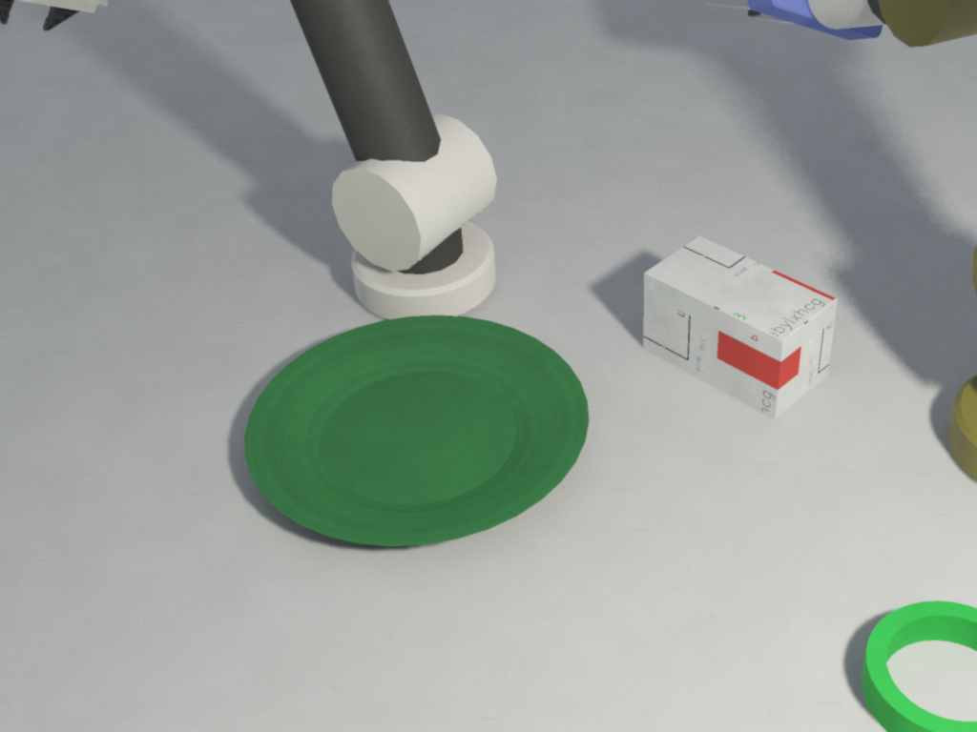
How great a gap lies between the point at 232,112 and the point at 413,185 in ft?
1.527

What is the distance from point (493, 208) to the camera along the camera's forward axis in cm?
121.7

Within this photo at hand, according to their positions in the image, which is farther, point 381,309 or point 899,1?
point 381,309

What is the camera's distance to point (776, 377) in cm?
94.0

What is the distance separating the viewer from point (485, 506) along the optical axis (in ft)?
2.941

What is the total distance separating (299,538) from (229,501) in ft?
0.224

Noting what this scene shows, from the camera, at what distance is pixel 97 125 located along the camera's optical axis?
140.0cm

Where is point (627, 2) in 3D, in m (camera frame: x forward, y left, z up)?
(1.554, -0.167, 0.437)

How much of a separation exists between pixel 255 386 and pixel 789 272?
18.11 inches

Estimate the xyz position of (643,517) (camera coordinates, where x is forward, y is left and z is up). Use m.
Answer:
(0.896, -0.107, -0.105)

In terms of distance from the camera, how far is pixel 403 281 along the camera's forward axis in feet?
3.522

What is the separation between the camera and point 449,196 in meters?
1.036

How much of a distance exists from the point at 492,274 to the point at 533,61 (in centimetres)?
43.5

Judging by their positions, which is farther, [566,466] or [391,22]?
[391,22]

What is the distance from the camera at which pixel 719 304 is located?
95.4 centimetres

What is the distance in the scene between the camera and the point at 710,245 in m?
1.014

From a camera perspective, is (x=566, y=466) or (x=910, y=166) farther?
(x=910, y=166)
